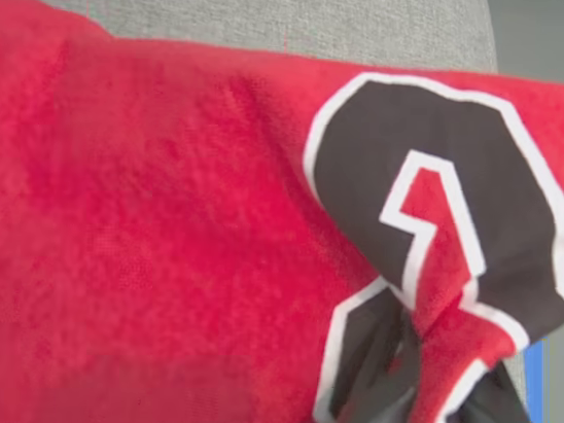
**Question:** Which one is less deep in the scene, the point at 84,4 or the point at 531,34?
**Answer:** The point at 84,4.

